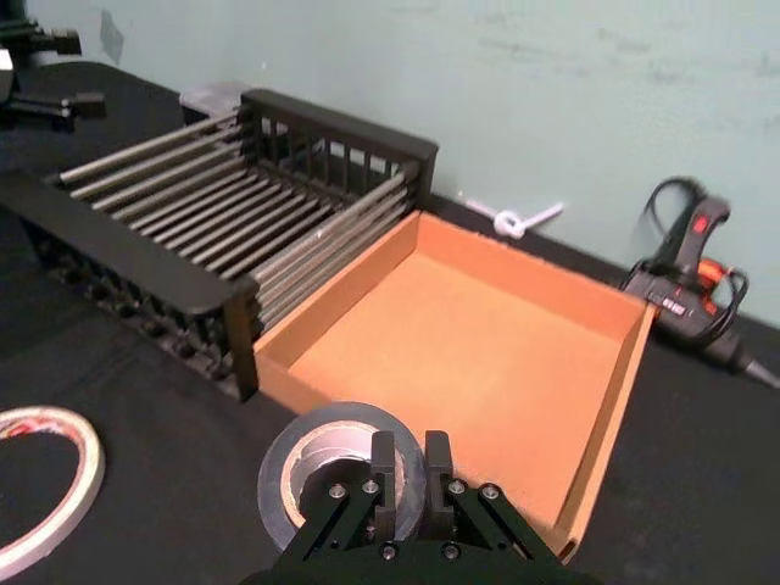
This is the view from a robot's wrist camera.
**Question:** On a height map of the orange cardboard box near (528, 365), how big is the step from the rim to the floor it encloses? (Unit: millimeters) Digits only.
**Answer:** 38

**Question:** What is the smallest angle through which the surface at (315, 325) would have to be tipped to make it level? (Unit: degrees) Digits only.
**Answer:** 89

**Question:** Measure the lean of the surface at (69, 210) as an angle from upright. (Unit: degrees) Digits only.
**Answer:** 89

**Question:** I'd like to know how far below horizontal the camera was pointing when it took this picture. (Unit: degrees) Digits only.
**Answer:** 40

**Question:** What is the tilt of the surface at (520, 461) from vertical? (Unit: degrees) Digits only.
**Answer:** 89

